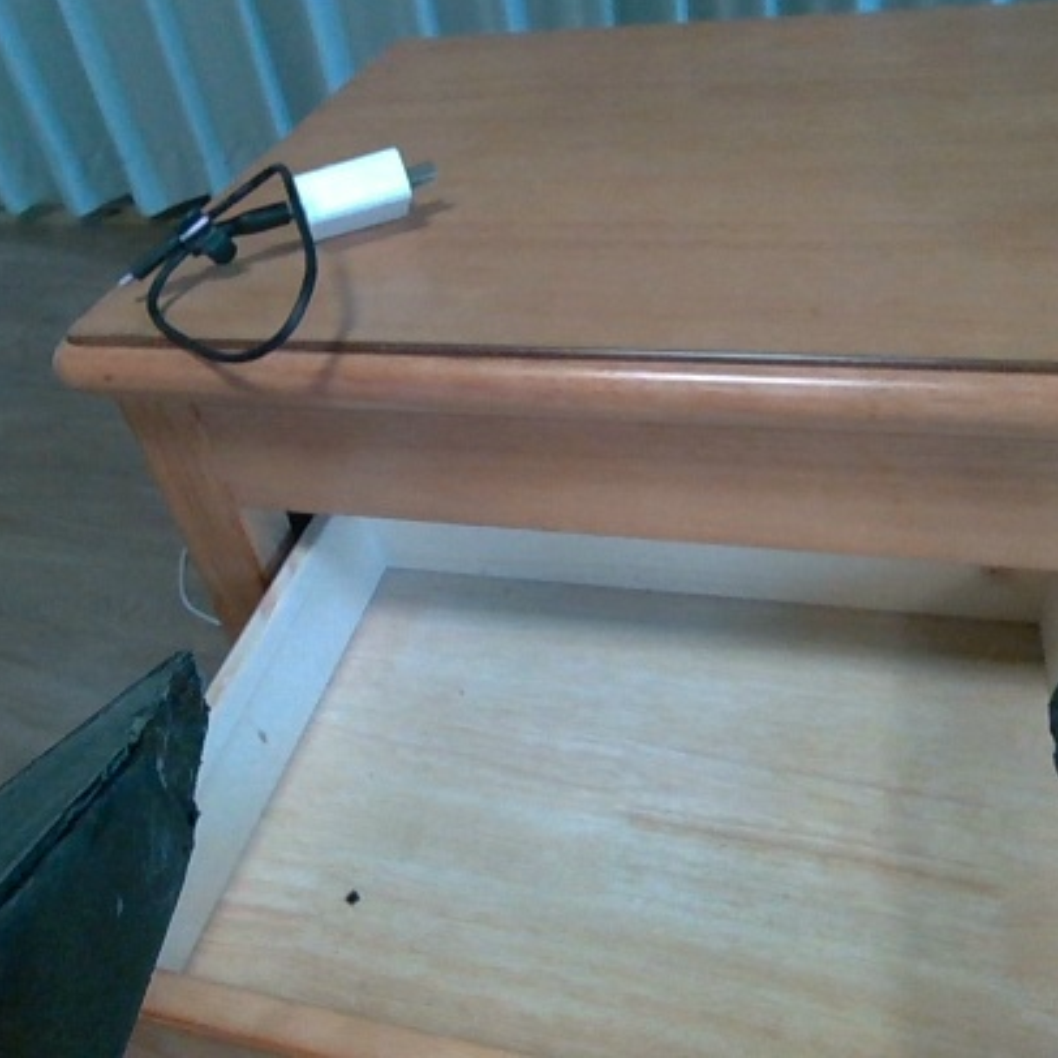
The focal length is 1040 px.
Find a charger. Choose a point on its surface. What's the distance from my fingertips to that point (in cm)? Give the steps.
Where the fingertips would meet: pixel (604, 677), depth: about 10.0 cm
Charger: pixel (358, 194), depth: about 44.1 cm
Ahead = object depth - fingertip depth = 44.1 - 10.0 = 34.1 cm
Right of the fingertips: about -7.8 cm
Down from the fingertips: about -12.9 cm
Distance = sqrt(ahead^2 + right^2 + down^2) = sqrt(34.1^2 + (-7.8)^2 + (-12.9)^2) = 37.3 cm
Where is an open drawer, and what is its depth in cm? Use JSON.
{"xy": [293, 671], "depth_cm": 48.2}
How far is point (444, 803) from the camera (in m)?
0.456
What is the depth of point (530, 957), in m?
0.397
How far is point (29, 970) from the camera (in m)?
0.072
